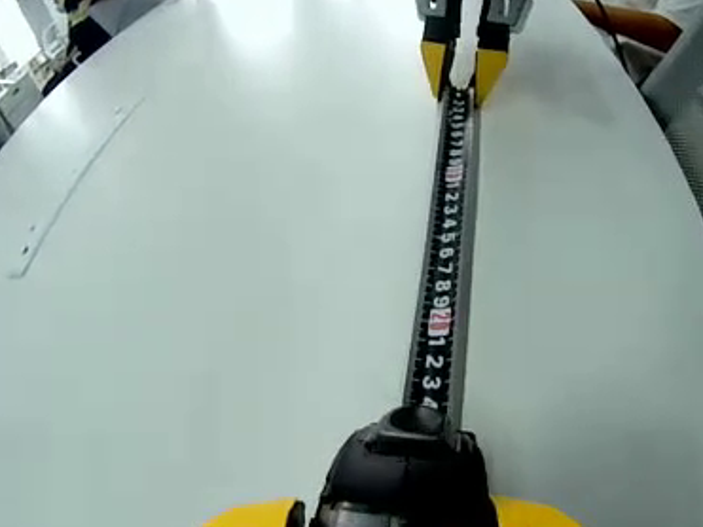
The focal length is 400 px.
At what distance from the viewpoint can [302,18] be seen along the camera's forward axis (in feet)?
1.731

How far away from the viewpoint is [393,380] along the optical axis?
188 millimetres

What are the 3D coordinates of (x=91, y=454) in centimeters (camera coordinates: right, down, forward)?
(-17.0, 11.1, 19.5)

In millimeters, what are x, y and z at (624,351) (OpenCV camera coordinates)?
(140, 42, 168)

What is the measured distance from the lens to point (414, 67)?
0.362 metres

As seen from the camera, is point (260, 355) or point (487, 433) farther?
point (260, 355)

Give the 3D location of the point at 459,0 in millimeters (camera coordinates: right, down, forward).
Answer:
(75, -211, 260)

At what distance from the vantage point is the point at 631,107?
278 millimetres

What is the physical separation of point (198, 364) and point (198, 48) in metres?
0.561

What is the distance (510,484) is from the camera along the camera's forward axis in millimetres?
147

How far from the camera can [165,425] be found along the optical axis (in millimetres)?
198

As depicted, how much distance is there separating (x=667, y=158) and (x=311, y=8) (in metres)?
0.550

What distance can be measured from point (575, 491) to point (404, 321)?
0.121 m

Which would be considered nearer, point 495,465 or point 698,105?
point 495,465

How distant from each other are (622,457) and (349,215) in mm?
210

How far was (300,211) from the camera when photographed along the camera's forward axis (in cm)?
26.7

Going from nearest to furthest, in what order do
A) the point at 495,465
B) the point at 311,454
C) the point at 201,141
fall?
the point at 495,465, the point at 311,454, the point at 201,141

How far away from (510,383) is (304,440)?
0.342 feet

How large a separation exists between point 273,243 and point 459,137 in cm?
14.6

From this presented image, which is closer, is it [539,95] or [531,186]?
[531,186]

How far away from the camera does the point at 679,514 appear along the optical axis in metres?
0.114

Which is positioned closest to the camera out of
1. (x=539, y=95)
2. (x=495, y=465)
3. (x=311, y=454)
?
(x=495, y=465)

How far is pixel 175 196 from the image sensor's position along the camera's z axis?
1.029 feet
